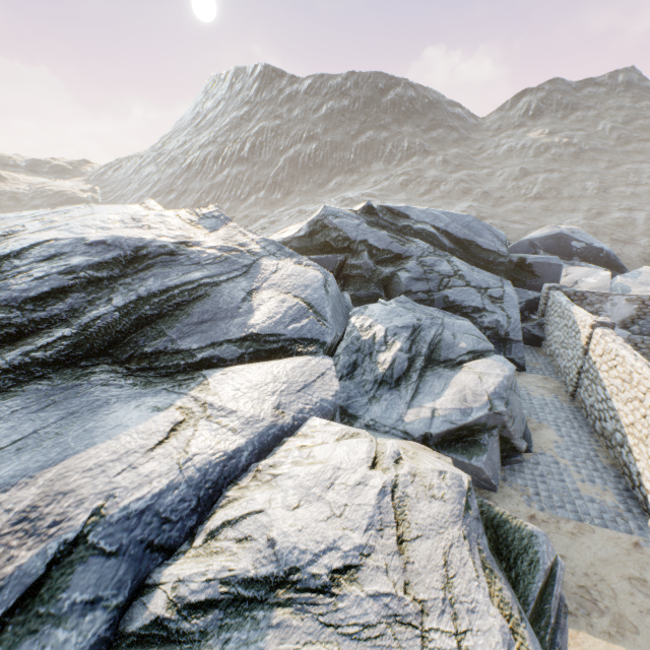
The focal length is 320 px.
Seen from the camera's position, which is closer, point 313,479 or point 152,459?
point 313,479

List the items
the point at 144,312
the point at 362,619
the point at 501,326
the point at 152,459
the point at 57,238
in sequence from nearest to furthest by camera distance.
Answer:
the point at 362,619, the point at 152,459, the point at 144,312, the point at 57,238, the point at 501,326

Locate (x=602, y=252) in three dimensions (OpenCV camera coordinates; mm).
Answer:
(20085, -5251, 23500)

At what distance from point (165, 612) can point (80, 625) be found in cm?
93

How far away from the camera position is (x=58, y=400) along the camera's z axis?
6770 mm

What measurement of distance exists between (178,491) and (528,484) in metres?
8.77

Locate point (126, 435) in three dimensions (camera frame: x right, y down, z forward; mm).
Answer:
(-3623, 2011, 5930)

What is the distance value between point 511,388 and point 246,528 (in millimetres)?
8688

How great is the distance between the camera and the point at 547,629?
4.11m

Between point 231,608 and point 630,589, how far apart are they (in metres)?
7.72

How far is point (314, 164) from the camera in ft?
260

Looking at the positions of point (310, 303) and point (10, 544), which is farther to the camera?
point (310, 303)

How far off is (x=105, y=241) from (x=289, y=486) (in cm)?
930

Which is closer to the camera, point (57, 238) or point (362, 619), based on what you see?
point (362, 619)

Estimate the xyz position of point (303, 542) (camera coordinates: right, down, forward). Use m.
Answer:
(-0.27, 2.70, 4.03)

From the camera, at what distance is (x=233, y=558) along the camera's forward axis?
413 cm

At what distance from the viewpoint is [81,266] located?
895 centimetres

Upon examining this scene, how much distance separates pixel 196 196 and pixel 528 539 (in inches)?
3530

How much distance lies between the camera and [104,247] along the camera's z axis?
9.73 m

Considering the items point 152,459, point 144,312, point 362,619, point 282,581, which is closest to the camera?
point 362,619

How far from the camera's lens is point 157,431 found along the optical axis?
6086 mm

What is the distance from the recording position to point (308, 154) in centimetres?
7988

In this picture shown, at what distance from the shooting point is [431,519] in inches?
164
